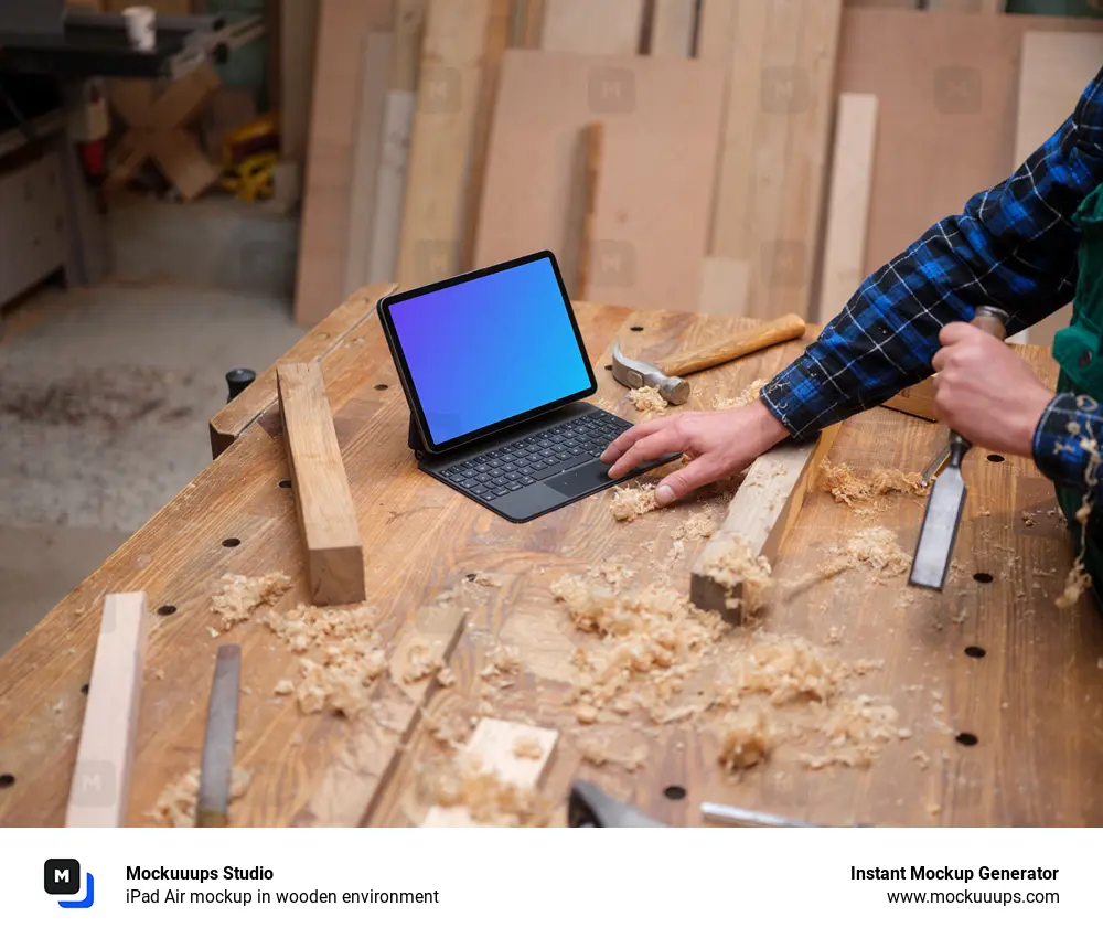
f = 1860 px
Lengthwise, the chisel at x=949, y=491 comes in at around 1 ft.
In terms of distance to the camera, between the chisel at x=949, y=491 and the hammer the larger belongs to the hammer.
